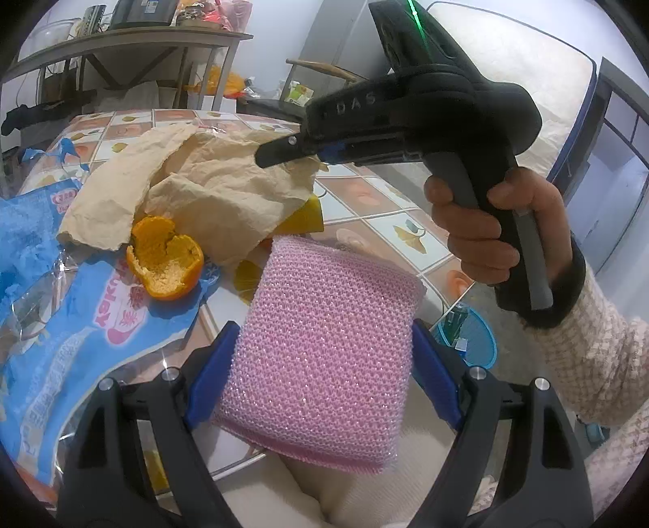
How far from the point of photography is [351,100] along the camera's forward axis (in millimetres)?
91

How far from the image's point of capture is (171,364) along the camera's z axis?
0.099m

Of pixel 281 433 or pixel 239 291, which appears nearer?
pixel 281 433

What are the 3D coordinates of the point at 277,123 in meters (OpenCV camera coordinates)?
(-0.117, -0.328, 0.527)

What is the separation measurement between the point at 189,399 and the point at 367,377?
0.070 metres

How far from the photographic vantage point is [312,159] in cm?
16.8

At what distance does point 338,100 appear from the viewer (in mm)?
93

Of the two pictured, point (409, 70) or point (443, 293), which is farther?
point (443, 293)

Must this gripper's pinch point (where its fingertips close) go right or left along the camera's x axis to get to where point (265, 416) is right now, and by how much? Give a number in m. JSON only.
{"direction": "left", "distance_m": 0.025}

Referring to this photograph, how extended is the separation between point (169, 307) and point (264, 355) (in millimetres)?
69

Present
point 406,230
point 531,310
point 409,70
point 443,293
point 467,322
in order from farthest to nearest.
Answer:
point 467,322 > point 406,230 > point 443,293 > point 531,310 > point 409,70

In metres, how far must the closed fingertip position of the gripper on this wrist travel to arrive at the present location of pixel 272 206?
0.080

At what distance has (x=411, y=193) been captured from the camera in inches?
64.60

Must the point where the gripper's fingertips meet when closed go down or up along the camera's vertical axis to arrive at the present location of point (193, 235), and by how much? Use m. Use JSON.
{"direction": "up", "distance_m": 0.050}

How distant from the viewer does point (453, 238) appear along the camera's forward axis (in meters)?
0.134

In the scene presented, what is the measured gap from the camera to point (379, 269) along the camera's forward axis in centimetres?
12.4

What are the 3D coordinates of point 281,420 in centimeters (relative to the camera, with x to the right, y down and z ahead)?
(-1.8, 6.5, 8.5)

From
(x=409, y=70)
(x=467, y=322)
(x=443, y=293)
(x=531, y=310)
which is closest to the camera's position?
(x=409, y=70)

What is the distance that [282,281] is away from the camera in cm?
12.1

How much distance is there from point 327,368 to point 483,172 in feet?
0.390

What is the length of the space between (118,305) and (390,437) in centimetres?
15.4

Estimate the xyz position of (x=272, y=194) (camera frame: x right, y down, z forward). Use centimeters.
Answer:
(-3.8, -4.6, 16.9)

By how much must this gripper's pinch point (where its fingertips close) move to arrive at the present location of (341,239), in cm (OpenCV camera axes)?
(1.5, -5.5, 11.3)

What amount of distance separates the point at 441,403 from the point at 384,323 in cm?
4.6

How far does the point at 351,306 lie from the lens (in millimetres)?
113

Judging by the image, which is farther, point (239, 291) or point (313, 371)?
point (239, 291)

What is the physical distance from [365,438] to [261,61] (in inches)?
99.60
